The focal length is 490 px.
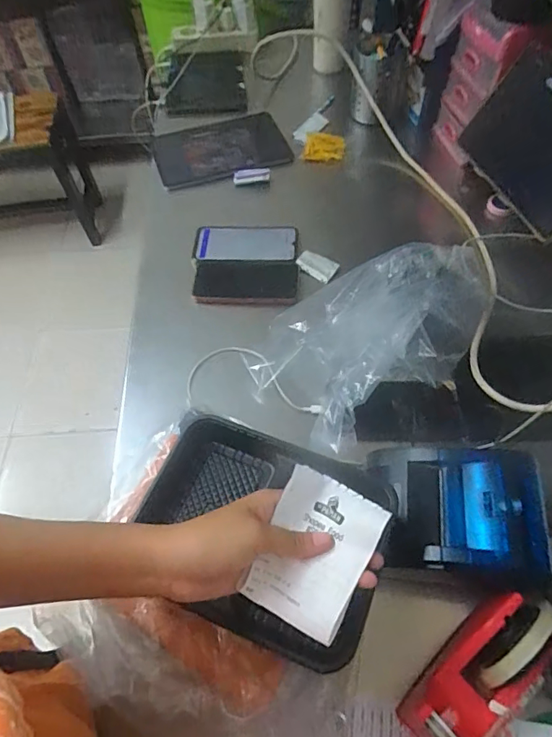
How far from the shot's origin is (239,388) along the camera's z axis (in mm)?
681

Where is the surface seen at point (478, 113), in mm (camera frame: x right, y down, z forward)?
(342, -431, 824)

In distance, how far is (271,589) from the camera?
35.4cm

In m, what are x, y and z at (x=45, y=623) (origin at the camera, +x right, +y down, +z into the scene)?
(-0.225, 0.250, 0.476)

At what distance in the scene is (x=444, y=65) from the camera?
0.888 metres

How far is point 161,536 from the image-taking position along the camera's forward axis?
0.334 meters

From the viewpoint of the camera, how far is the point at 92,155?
6.147 ft

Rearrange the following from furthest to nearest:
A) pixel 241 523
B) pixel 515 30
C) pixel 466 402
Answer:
pixel 515 30
pixel 466 402
pixel 241 523

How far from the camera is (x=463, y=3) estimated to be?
815 mm

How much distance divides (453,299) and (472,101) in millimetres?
426

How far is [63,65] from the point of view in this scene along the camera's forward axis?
67.88 inches

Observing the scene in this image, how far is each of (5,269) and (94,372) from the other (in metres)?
0.523

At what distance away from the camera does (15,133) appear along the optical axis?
1.350m

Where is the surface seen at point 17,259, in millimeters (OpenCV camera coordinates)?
(-918, -387, 1725)

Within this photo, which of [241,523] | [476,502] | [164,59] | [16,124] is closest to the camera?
[241,523]

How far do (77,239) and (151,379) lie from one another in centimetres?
127.2

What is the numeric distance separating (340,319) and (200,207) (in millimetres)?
1196

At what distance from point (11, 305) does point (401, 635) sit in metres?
1.598

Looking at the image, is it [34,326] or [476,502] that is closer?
[476,502]

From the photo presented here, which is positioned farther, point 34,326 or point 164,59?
point 34,326

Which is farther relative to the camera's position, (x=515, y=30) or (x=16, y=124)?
(x=16, y=124)

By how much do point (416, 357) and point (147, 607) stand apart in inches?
16.55

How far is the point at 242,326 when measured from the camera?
2.316ft
